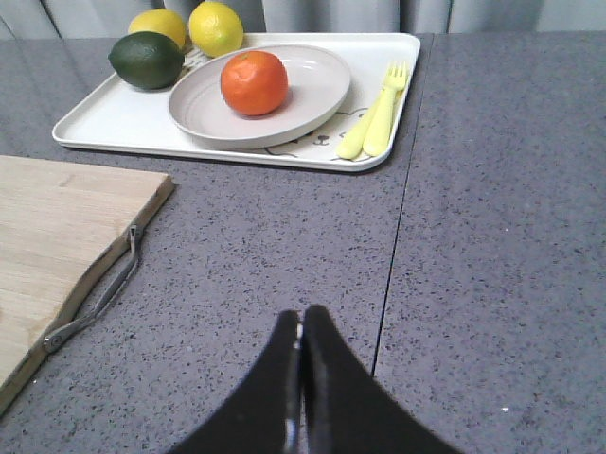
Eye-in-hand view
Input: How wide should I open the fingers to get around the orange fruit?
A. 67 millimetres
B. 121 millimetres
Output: A. 67 millimetres
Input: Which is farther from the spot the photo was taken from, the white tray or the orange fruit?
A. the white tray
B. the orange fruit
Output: A. the white tray
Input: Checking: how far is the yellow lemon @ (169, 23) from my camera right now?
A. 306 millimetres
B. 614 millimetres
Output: B. 614 millimetres
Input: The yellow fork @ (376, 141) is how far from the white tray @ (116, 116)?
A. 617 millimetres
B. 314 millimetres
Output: B. 314 millimetres
